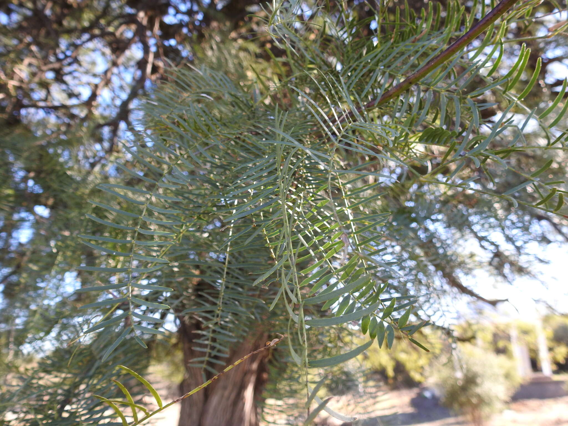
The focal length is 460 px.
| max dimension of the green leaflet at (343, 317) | 0.037 m |
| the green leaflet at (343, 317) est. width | 0.004 m |
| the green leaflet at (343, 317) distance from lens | 0.231 m |
